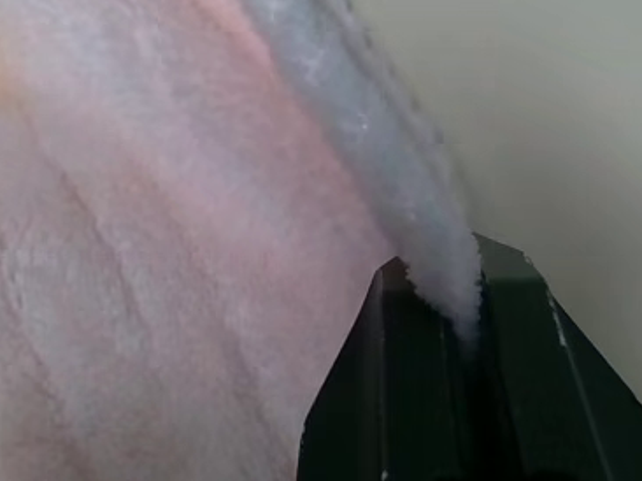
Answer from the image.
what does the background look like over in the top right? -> a plain greyish surface
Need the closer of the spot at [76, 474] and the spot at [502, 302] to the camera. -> the spot at [502, 302]
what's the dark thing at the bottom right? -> a black gripper
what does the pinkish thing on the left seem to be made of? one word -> fabric
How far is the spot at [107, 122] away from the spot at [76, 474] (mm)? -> roughly 57 mm
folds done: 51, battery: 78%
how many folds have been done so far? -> 51 folds
